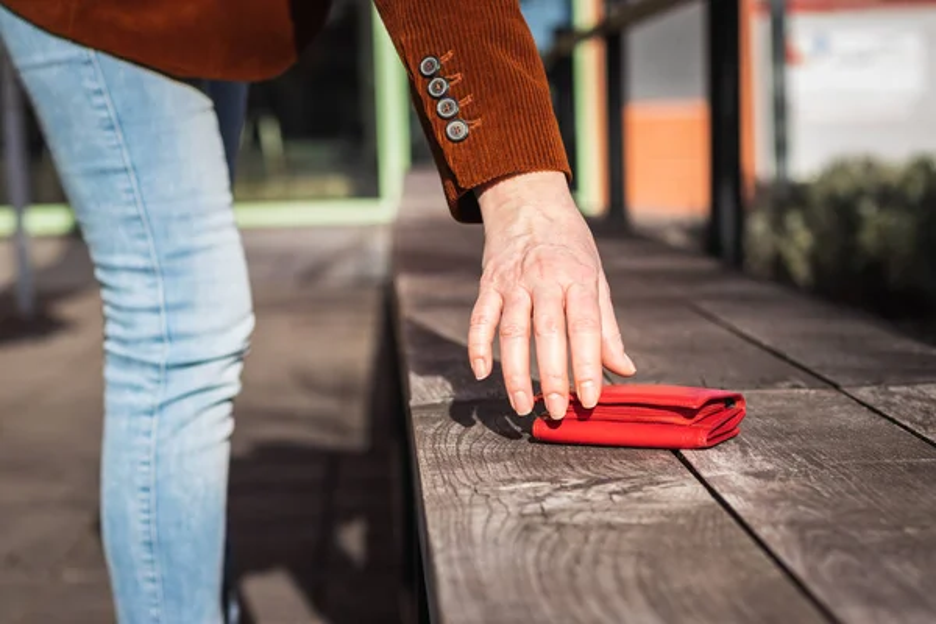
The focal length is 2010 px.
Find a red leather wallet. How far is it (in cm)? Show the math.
Pixel: (649, 418)
Edge pixels: (534, 425), (744, 412)
Size in pixels = √((744 - 534)² + (425 - 412)²) = 210 px
Physical size ≈ 12.5 cm
Depth = focal length × physical size / size in pixels = 2010 × 12.5 / 210 = 119.6 cm
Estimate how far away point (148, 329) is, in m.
1.395
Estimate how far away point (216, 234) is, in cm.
141.8
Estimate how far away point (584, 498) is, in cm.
109.1
